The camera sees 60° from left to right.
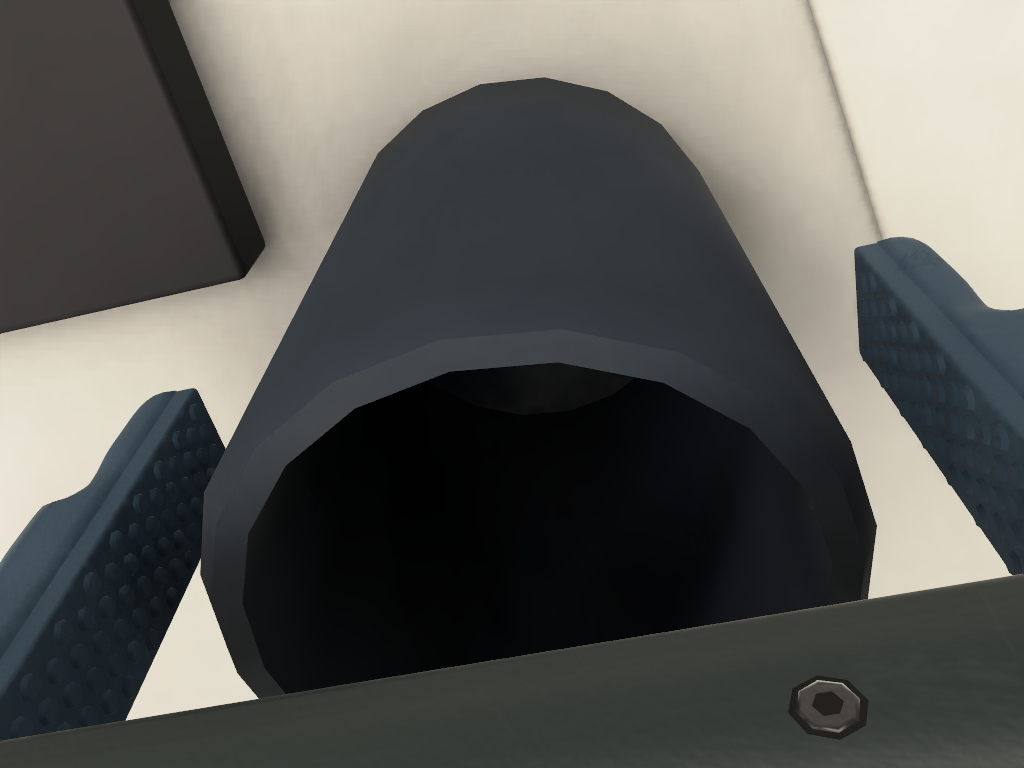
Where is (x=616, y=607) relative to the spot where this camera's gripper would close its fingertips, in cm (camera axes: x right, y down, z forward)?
(1.7, 4.4, 1.3)

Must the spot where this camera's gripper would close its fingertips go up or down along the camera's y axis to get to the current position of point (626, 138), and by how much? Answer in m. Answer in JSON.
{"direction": "up", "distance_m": 0.042}

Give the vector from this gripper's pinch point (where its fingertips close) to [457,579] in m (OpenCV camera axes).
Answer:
(-0.012, 0.040, 0.021)

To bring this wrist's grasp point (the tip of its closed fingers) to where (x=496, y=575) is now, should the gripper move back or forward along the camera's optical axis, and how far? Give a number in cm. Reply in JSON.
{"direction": "forward", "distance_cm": 2.4}

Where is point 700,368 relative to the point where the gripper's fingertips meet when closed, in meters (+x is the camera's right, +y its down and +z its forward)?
(0.019, 0.001, -0.055)

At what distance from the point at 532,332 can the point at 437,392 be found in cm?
13.1

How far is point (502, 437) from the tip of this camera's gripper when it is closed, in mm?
69

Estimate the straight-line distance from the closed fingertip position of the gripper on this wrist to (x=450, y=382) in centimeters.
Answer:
7.5

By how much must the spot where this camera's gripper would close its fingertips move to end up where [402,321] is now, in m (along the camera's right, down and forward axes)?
(-0.014, -0.005, -0.054)

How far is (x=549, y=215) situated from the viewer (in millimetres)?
117

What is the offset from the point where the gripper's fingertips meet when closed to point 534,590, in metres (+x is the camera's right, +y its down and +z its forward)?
(0.003, 0.043, 0.022)

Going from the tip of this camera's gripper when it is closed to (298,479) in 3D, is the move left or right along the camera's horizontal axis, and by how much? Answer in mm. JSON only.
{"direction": "left", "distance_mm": 36}

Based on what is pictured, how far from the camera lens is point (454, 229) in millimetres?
117

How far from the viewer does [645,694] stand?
0.199 feet

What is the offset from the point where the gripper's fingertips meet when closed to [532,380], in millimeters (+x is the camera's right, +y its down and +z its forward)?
(3, 2, 73)

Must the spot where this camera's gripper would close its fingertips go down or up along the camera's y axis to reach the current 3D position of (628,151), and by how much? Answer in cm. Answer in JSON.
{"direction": "up", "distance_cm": 3.8}

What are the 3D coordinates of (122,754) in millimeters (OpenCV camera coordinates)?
(-29, 28, 67)

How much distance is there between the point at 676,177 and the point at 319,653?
9.9 cm

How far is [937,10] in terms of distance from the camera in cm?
18.2
